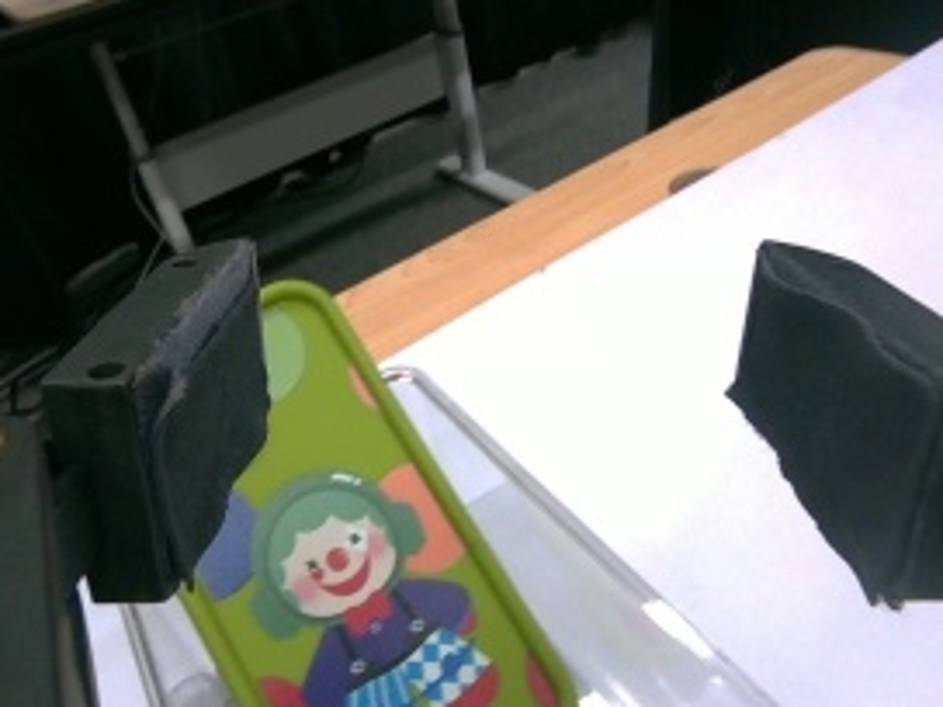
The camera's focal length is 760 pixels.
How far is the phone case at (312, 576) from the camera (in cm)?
19.1
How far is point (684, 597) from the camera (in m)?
0.235
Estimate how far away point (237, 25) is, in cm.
155.8
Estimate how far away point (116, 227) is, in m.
1.804
